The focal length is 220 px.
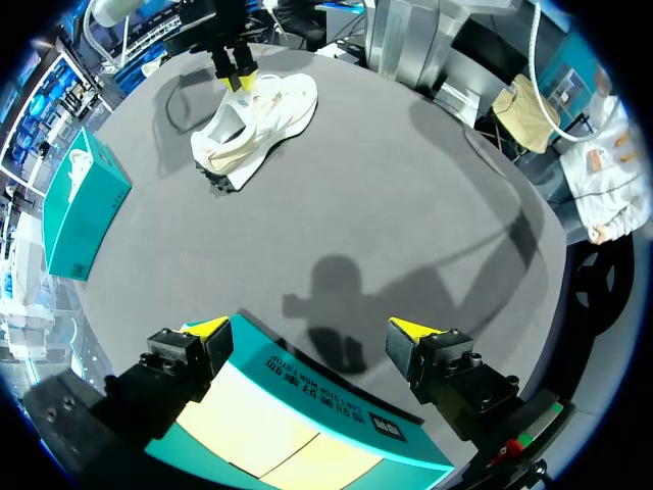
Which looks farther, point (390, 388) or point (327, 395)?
point (390, 388)

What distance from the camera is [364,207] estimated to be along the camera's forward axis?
332 mm

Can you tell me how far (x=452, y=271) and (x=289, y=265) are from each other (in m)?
0.264

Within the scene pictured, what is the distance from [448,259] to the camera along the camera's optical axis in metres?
0.311

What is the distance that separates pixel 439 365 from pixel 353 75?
1.929 ft

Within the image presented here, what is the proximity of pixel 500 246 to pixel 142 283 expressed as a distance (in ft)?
2.296

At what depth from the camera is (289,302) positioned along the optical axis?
302 mm

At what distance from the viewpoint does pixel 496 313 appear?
0.935ft

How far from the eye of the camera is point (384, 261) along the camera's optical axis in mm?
313

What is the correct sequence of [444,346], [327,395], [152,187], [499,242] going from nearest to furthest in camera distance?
[444,346], [327,395], [499,242], [152,187]

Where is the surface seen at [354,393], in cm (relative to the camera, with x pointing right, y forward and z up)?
(5.2, 26.8, -22.5)

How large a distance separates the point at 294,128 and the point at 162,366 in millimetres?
391

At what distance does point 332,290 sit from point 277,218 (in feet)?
0.451

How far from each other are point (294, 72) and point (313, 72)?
1.96 inches

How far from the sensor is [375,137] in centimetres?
36.4

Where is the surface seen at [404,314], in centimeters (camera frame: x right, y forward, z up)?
(12.7, 29.4, -10.5)

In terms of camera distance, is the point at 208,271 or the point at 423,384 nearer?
the point at 423,384

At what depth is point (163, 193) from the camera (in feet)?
1.146

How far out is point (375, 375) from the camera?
0.274m

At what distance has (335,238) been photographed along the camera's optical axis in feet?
1.057

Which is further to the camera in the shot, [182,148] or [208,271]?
[182,148]

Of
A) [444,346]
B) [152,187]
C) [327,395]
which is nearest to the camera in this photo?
[444,346]

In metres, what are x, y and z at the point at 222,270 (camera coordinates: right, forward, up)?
(-0.152, 0.314, -0.040)
